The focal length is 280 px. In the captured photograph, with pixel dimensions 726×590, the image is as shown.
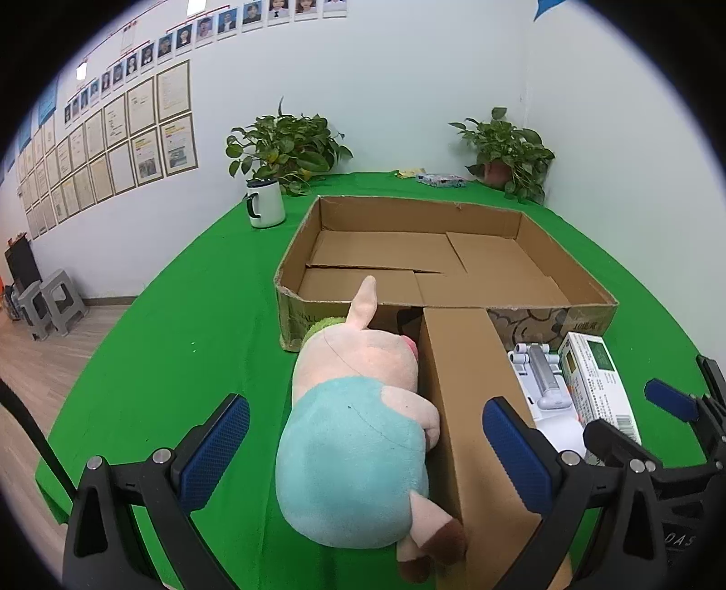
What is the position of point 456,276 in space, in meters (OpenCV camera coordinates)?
(0.140, -0.055, 0.409)

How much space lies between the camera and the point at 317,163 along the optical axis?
89.2 centimetres

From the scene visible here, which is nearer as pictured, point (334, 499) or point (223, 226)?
point (334, 499)

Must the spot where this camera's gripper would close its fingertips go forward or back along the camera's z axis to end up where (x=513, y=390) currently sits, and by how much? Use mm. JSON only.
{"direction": "forward", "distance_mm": 35}

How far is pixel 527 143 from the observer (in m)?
0.818

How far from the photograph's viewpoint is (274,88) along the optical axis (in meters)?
0.933

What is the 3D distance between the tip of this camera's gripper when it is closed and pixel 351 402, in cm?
2.1

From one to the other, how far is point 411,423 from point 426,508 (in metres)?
0.048

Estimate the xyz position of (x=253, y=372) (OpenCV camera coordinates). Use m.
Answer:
(-0.117, 0.063, 0.272)

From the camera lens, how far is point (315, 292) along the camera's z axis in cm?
36.3

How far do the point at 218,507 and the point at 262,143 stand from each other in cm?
115.9

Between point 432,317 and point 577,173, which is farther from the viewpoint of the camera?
point 577,173

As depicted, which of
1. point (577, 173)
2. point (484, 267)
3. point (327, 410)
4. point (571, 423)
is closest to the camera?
point (327, 410)

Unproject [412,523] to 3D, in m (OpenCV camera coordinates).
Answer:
(0.023, 0.103, 0.106)

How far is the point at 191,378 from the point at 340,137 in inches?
46.96

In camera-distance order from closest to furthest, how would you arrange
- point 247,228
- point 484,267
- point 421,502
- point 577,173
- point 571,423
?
point 421,502 < point 571,423 < point 484,267 < point 247,228 < point 577,173

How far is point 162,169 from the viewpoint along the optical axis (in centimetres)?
115.7

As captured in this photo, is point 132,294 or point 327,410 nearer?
point 327,410

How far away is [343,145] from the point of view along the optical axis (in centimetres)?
109.9

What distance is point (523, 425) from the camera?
8.0 cm

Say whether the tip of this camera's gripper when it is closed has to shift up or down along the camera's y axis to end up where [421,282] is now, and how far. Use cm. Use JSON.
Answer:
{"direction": "up", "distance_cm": 7.7}

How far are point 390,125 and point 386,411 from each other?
4.146 feet

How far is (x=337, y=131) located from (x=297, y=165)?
0.349 m

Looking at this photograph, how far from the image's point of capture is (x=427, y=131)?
3.413 feet

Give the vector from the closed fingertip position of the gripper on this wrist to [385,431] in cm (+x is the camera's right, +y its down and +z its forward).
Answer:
(1.1, 2.5, 0.0)

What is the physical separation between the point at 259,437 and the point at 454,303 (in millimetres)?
280

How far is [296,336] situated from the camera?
0.279 meters
